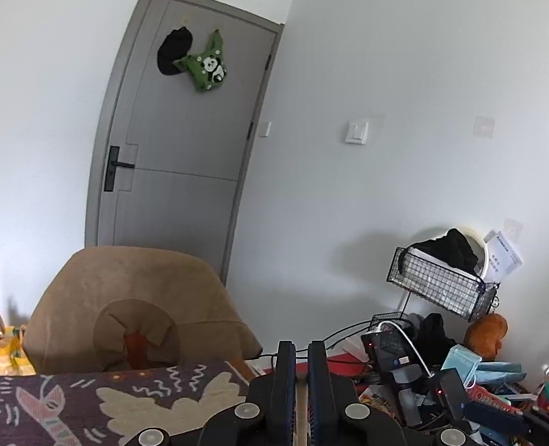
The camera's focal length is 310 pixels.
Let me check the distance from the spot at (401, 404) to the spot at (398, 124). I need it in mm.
Somewhere around 852 millimeters.
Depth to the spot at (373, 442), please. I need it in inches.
2.2 inches or so.
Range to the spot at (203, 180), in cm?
The depth is 172.9 centimeters.
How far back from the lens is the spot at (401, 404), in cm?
About 46.7 centimeters from the camera.
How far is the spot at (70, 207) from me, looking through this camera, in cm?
Close to 136.4 centimeters.
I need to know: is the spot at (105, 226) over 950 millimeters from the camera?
Yes.
